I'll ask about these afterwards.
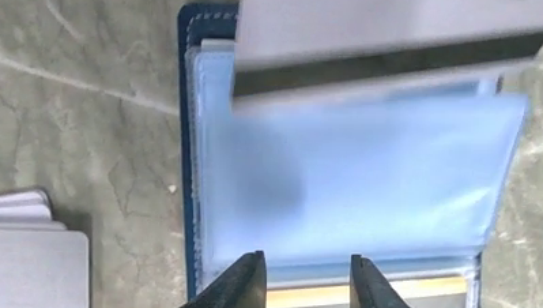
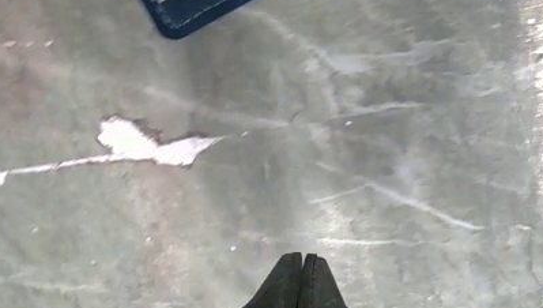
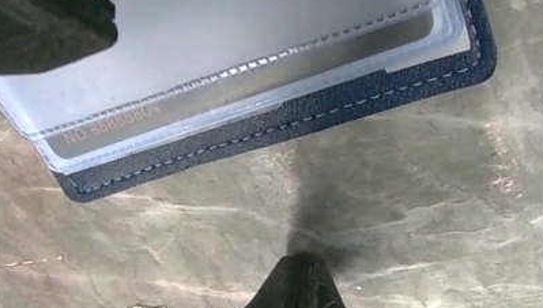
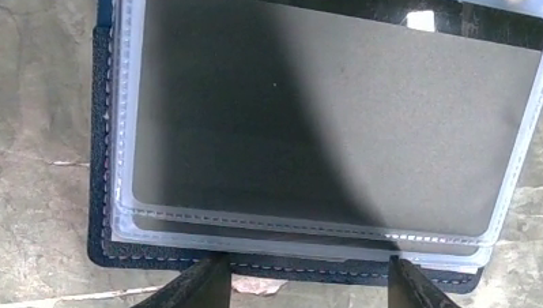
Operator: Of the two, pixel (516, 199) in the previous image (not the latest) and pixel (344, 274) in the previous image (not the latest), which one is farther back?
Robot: pixel (344, 274) in the previous image (not the latest)
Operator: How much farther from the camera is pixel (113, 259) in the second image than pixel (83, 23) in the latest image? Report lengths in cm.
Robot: 5.7 cm
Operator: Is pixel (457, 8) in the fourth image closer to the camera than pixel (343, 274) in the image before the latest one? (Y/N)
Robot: Y
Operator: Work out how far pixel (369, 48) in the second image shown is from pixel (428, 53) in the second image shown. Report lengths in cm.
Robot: 1.6 cm
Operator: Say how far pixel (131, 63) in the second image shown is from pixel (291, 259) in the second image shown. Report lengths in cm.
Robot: 7.1 cm
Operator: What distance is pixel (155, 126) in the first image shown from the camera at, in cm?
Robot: 18.5 cm
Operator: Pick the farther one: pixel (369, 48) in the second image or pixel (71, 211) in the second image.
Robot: pixel (71, 211) in the second image
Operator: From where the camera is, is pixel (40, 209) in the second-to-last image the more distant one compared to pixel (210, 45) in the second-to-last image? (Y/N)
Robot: Y
